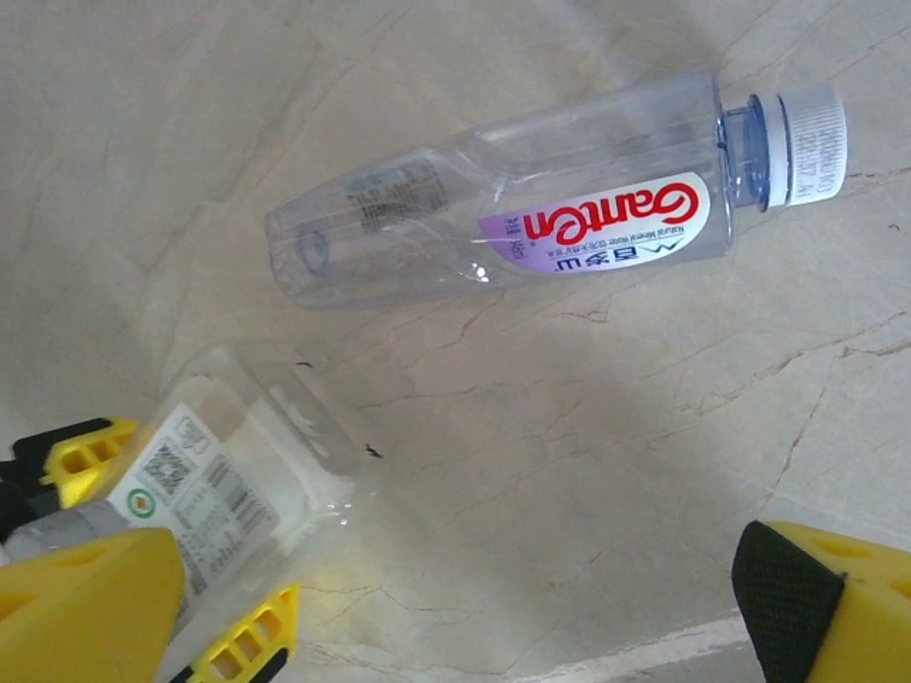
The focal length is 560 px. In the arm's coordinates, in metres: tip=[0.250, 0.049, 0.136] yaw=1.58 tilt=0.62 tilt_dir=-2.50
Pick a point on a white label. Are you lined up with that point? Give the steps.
White label: at (185, 484)
Spot straight below the gripper: (588, 443)
Offset right in the image ~ -0.116 m
Offset up in the image ~ -0.007 m
Image right, in the arm's axes = (cos(yaw), sin(yaw)) = (cos(1.58), sin(1.58)) = (-0.009, 1.000)
Image up, in the arm's axes = (-sin(yaw), cos(yaw)) = (-1.000, -0.009)
Move = offset right * image right + offset up * image up = -0.116 * (-0.009, 1.000) + (-0.007) * (-1.000, -0.009) = (0.008, -0.116) m
Target = tip + move = (0.250, 0.049) + (0.008, -0.116) = (0.258, -0.067) m
Length of the move = sqrt(0.008**2 + (-0.116)**2) = 0.116 m
Lined up (within 0.02 m)? 0.116 >= 0.02, so no
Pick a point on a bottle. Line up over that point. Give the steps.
Bottle: at (631, 177)
Spot straight below the gripper: (588, 443)
Offset right in the image ~ 0.023 m
Offset up in the image ~ 0.082 m
Image right, in the arm's axes = (cos(yaw), sin(yaw)) = (cos(1.58), sin(1.58)) = (-0.009, 1.000)
Image up, in the arm's axes = (-sin(yaw), cos(yaw)) = (-1.000, -0.009)
Move = offset right * image right + offset up * image up = 0.023 * (-0.009, 1.000) + 0.082 * (-1.000, -0.009) = (-0.082, 0.022) m
Target = tip + move = (0.250, 0.049) + (-0.082, 0.022) = (0.168, 0.071) m
Length of the move = sqrt((-0.082)**2 + 0.022**2) = 0.085 m
Lined up to begin with (within 0.02 m)? 0.085 >= 0.02, so no
